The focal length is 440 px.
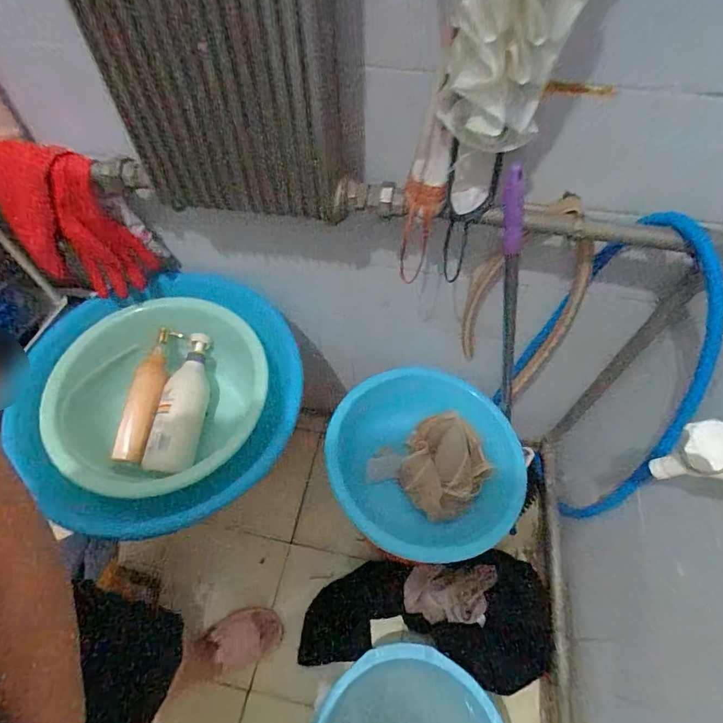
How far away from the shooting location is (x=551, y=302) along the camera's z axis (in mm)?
743

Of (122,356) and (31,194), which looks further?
(122,356)

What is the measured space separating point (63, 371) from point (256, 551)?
23.19 inches

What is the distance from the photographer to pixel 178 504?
0.642m

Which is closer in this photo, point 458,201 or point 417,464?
point 458,201

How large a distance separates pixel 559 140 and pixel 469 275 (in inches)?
9.03

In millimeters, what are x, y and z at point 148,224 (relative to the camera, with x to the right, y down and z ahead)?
(-362, -233, 750)

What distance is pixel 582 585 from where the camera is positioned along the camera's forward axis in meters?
0.807

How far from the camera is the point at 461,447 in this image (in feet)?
2.745

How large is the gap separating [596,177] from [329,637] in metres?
0.987

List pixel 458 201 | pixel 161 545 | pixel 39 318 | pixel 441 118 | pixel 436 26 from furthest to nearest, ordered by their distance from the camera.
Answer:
pixel 161 545 → pixel 39 318 → pixel 458 201 → pixel 441 118 → pixel 436 26

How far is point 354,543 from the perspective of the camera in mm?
1072

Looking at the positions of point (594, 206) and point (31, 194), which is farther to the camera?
point (31, 194)

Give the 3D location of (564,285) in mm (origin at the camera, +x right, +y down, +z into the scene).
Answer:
(328, -122, 713)

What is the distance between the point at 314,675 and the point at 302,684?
0.099ft

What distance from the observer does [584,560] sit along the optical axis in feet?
2.666

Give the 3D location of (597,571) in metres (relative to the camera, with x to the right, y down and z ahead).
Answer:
(0.422, 0.376, 0.781)

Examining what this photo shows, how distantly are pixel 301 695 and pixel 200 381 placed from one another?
67.8 centimetres

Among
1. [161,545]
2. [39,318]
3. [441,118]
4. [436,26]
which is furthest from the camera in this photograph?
[161,545]

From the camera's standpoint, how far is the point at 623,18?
0.409 meters

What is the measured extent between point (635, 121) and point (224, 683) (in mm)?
1180

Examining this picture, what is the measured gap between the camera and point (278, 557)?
1052 mm

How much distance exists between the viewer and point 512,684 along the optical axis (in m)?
0.877
